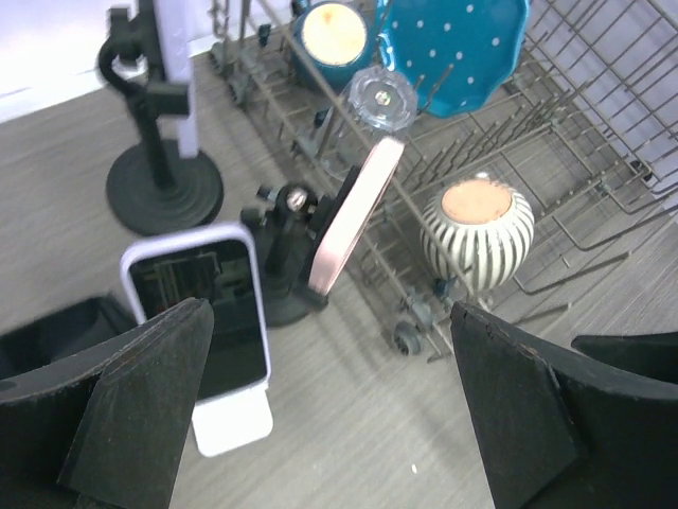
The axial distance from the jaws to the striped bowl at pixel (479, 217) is 16.2 centimetres.
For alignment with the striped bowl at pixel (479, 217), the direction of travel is right.
